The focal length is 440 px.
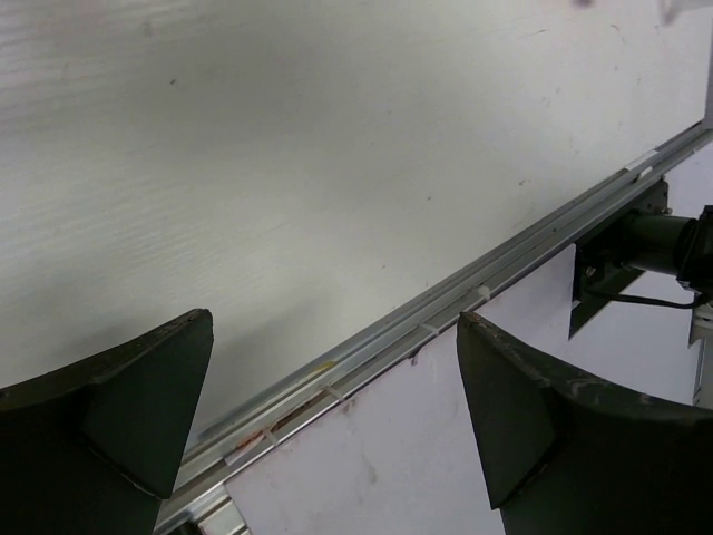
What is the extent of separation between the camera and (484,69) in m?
0.320

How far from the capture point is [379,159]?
0.283 meters

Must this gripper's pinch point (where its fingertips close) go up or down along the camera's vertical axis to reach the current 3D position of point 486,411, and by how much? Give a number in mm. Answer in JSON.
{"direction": "down", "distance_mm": 21}

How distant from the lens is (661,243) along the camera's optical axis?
444 mm

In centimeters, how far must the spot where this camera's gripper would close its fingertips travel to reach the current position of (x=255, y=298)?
11.5

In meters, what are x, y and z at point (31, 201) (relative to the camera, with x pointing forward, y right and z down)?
(0.183, -0.134, -0.030)

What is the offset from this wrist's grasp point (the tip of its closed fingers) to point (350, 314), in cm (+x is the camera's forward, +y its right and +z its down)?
(14.7, 0.7, 1.2)

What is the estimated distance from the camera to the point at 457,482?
16.30 inches

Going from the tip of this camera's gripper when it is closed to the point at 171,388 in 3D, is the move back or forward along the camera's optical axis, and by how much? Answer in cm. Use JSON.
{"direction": "back", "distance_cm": 3.3}

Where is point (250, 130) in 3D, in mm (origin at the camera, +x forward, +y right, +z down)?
(230, -52, -74)

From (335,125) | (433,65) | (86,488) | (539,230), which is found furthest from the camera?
(539,230)

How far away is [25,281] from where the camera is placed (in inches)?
7.40

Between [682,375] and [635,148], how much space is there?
51.3cm

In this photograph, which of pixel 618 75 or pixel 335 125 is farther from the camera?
pixel 618 75

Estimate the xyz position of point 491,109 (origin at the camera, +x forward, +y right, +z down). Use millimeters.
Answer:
(333, 110, -124)

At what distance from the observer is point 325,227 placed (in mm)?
271

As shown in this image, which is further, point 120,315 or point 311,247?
point 311,247

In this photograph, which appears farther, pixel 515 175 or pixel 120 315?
pixel 515 175

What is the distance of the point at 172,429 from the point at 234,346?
13.6 cm

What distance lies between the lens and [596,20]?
0.386m

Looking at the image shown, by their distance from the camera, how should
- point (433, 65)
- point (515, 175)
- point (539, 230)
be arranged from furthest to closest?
point (539, 230), point (515, 175), point (433, 65)

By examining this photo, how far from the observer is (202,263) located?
231 millimetres

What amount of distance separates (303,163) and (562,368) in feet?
0.635

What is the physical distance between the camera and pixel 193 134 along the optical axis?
215 millimetres

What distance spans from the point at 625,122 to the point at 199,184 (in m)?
0.450

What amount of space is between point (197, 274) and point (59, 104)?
0.097 metres

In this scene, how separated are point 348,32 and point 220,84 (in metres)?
0.085
